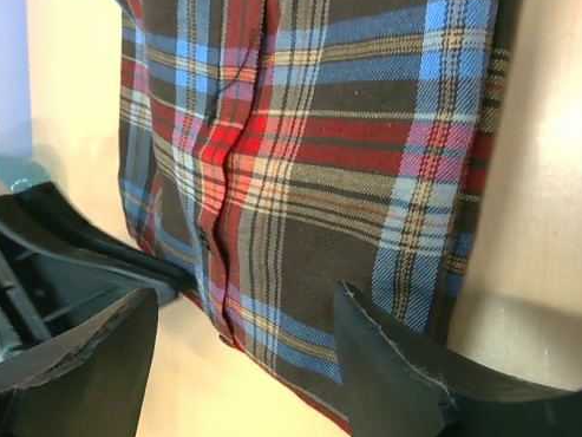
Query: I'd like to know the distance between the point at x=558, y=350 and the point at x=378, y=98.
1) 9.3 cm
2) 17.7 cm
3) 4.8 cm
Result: 1)
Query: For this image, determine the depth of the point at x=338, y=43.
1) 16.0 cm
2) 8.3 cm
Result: 1)
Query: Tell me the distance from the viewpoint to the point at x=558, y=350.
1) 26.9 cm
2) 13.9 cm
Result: 2)
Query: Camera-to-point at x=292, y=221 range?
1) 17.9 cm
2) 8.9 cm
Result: 1)
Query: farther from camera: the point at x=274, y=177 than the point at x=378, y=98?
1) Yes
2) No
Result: 1)
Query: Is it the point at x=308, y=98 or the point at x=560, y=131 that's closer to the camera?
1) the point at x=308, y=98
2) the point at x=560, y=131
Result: 2)
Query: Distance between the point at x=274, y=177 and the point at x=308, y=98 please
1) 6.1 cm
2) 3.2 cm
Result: 2)
